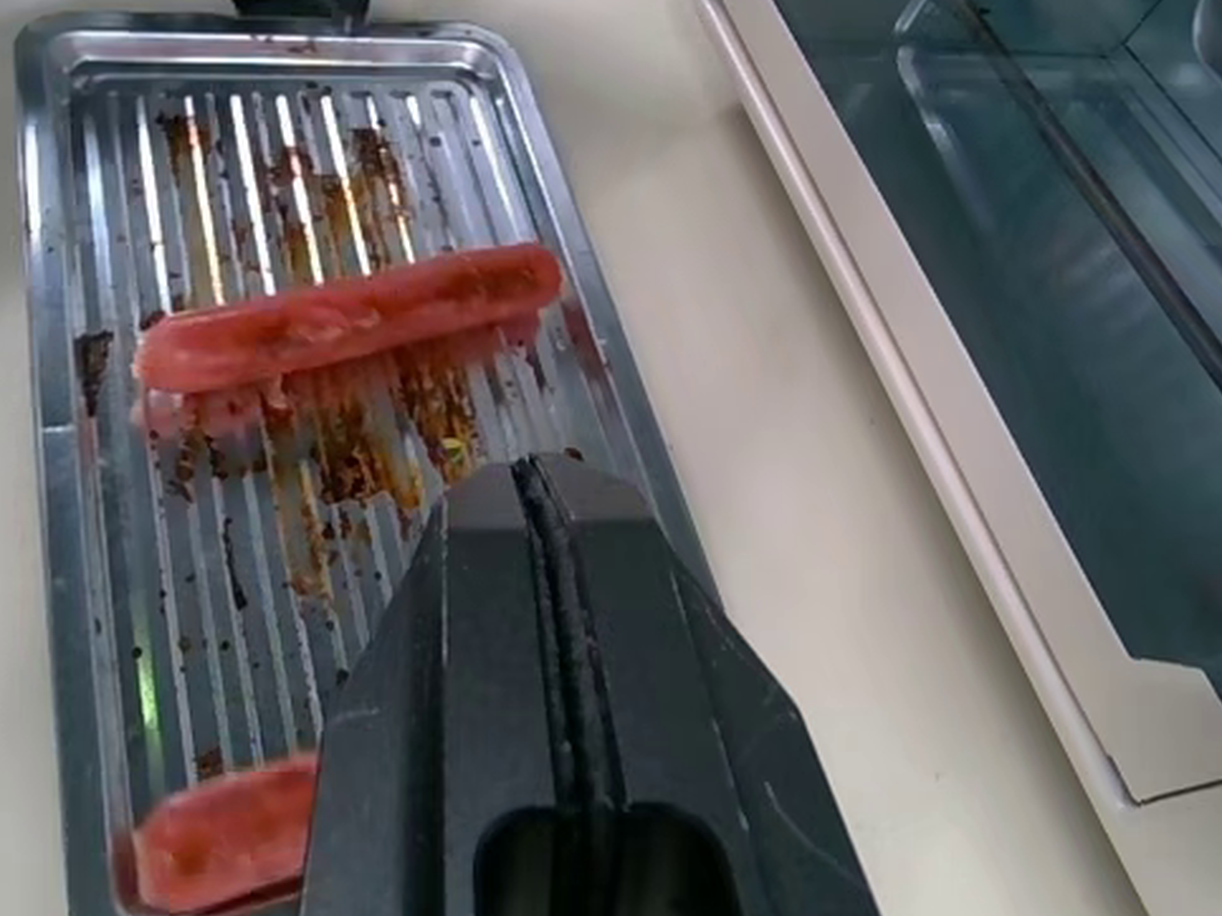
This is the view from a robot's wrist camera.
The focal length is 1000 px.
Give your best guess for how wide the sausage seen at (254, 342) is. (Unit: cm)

2.0 cm

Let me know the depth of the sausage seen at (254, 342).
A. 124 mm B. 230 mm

B

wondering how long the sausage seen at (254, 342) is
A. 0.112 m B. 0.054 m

A

